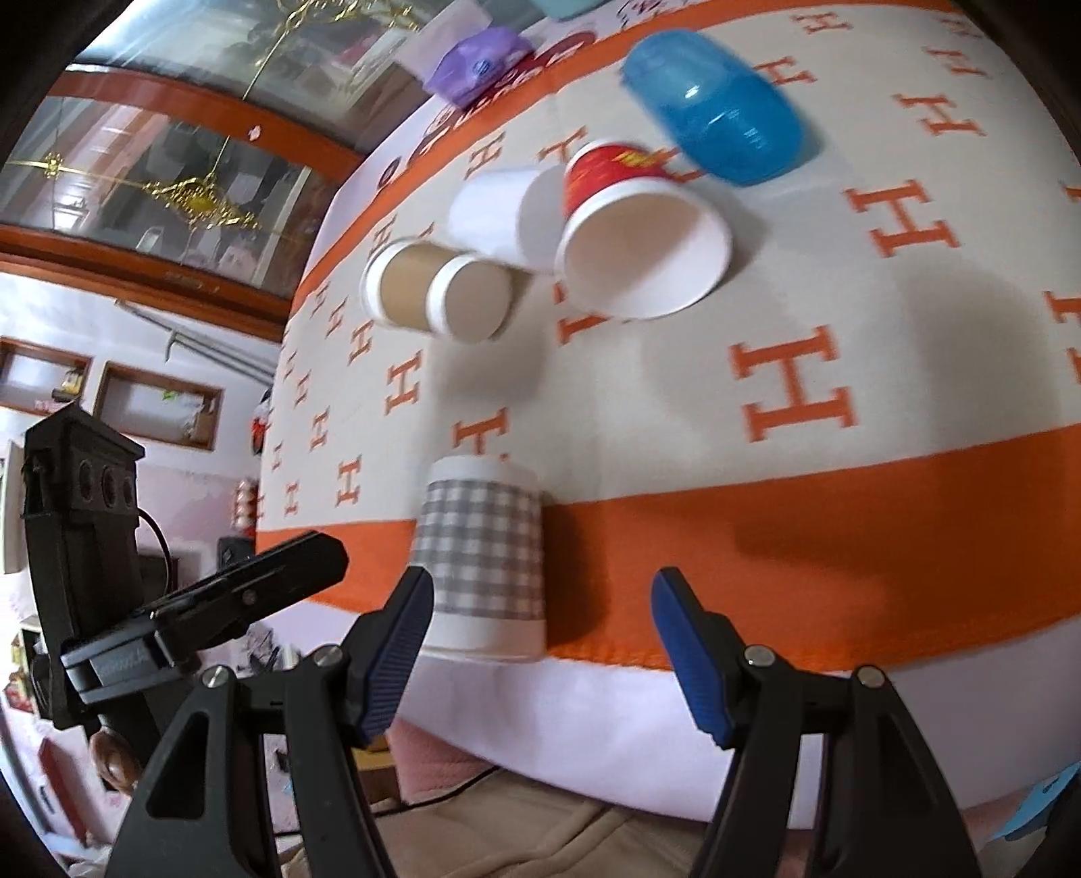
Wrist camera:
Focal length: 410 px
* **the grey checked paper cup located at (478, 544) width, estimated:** 57mm
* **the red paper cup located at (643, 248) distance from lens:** 157mm
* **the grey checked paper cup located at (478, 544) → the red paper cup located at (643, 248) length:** 142mm
